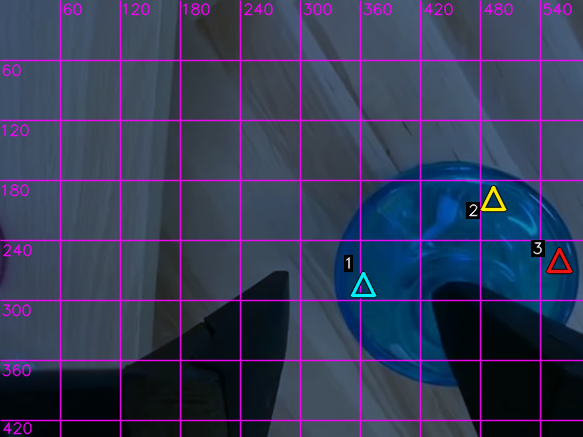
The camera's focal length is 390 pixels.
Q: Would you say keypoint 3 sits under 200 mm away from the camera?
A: yes
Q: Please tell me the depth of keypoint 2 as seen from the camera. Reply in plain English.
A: Seen from the camera, keypoint 2 lies at a depth of 116 mm.
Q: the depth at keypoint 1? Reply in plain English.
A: The photo places keypoint 1 at a depth of 115 mm.
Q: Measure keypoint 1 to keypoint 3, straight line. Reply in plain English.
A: Taking depth into account, keypoint 1 and keypoint 3 are 64 mm apart.
